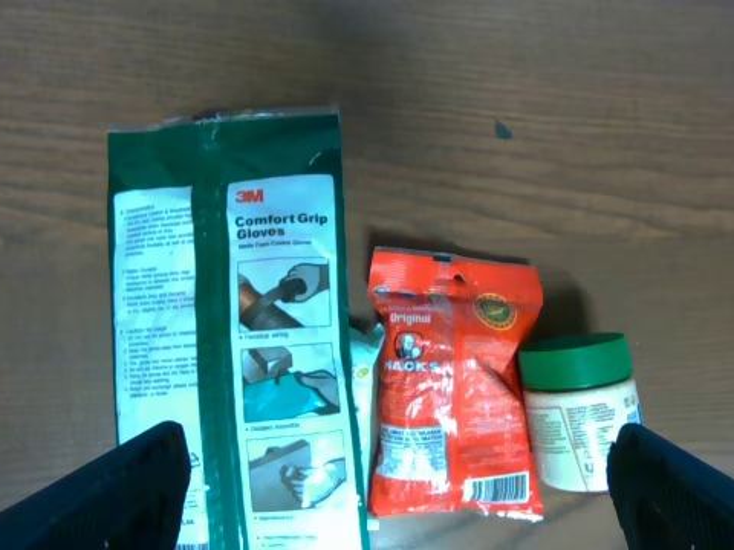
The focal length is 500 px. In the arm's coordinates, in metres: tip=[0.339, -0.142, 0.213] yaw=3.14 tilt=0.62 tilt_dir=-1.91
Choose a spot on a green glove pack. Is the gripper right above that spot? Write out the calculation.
Green glove pack: pixel (233, 364)
Spot straight below the gripper: (316, 377)
Error right in the picture: about -0.044 m
Error up in the picture: about 0.007 m
Picture right, in the arm's axes = (cos(yaw), sin(yaw)) = (cos(3.14), sin(3.14)) = (-1.000, 0.002)
Picture up, in the arm's axes = (-sin(yaw), cos(yaw)) = (-0.002, -1.000)
Move = error right * picture right + error up * picture up = -0.044 * (-1.000, 0.002) + 0.007 * (-0.002, -1.000) = (0.044, -0.007) m
Goal = tip + move = (0.339, -0.142) + (0.044, -0.007) = (0.383, -0.149) m
Length of the move = sqrt(0.044^2 + (-0.007)^2) = 0.045 m
Lined up (within 0.02 m)? 0.045 >= 0.02, so no
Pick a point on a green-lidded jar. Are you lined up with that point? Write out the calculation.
Green-lidded jar: pixel (577, 367)
Spot straight below the gripper: (316, 377)
Error right in the picture: about 0.145 m
Error up in the picture: about 0.006 m
Picture right, in the arm's axes = (cos(yaw), sin(yaw)) = (cos(3.14), sin(3.14)) = (-1.000, 0.002)
Picture up, in the arm's axes = (-sin(yaw), cos(yaw)) = (-0.002, -1.000)
Move = error right * picture right + error up * picture up = 0.145 * (-1.000, 0.002) + 0.006 * (-0.002, -1.000) = (-0.145, -0.006) m
Goal = tip + move = (0.339, -0.142) + (-0.145, -0.006) = (0.194, -0.148) m
Length of the move = sqrt((-0.145)^2 + (-0.006)^2) = 0.145 m
Lined up (within 0.02 m)? 0.145 >= 0.02, so no
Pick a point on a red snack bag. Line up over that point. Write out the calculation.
Red snack bag: pixel (457, 304)
Spot straight below the gripper: (316, 377)
Error right in the picture: about 0.085 m
Error up in the picture: about 0.042 m
Picture right, in the arm's axes = (cos(yaw), sin(yaw)) = (cos(3.14), sin(3.14)) = (-1.000, 0.002)
Picture up, in the arm's axes = (-sin(yaw), cos(yaw)) = (-0.002, -1.000)
Move = error right * picture right + error up * picture up = 0.085 * (-1.000, 0.002) + 0.042 * (-0.002, -1.000) = (-0.085, -0.042) m
Goal = tip + move = (0.339, -0.142) + (-0.085, -0.042) = (0.254, -0.184) m
Length of the move = sqrt((-0.085)^2 + (-0.042)^2) = 0.095 m
Lined up before the move (within 0.02 m)? 0.095 >= 0.02, so no
